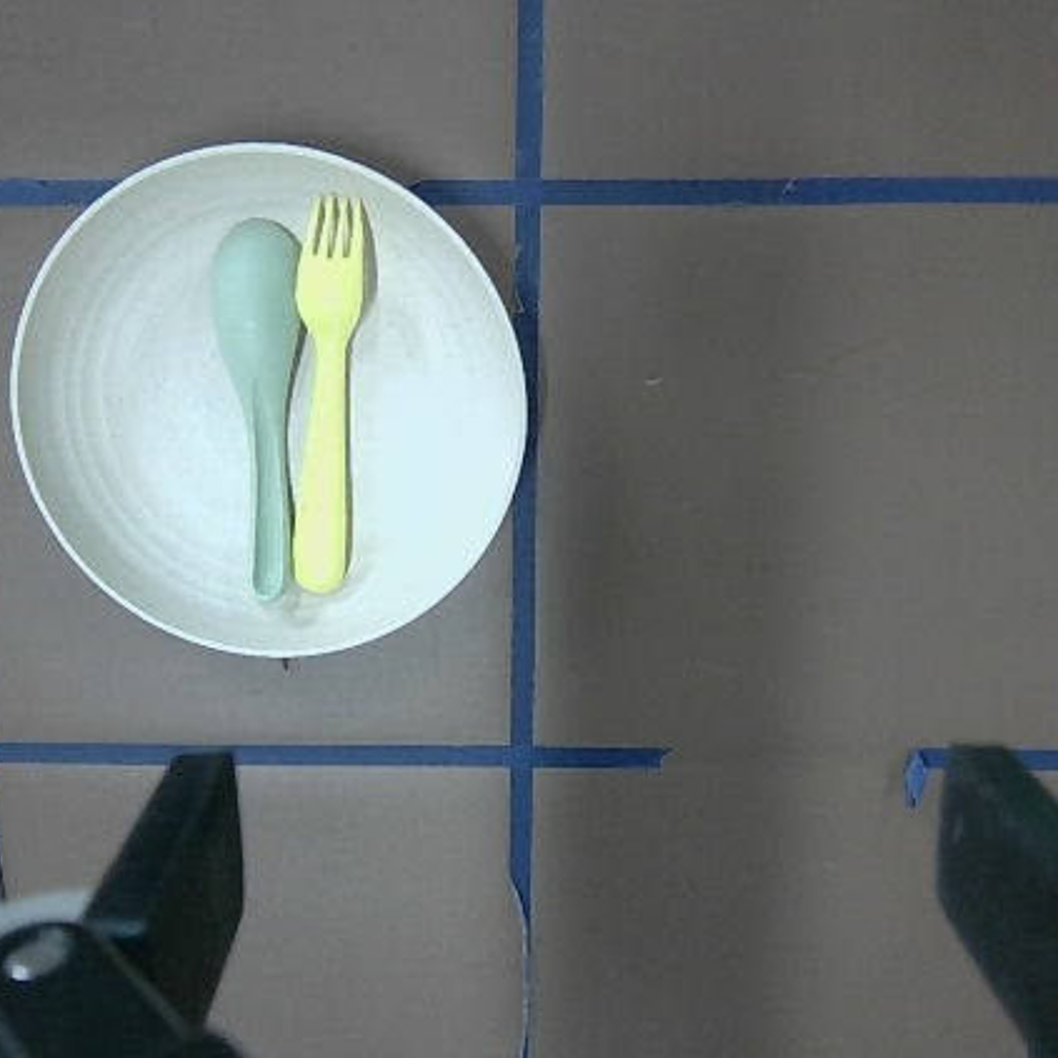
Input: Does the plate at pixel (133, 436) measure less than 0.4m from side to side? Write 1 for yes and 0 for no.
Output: 1
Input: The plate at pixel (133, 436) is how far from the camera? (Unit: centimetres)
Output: I'd estimate 47.4cm.
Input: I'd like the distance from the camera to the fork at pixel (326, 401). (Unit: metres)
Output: Around 0.459m.
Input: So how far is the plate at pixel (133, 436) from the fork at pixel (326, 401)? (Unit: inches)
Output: It comes to 3.3in.
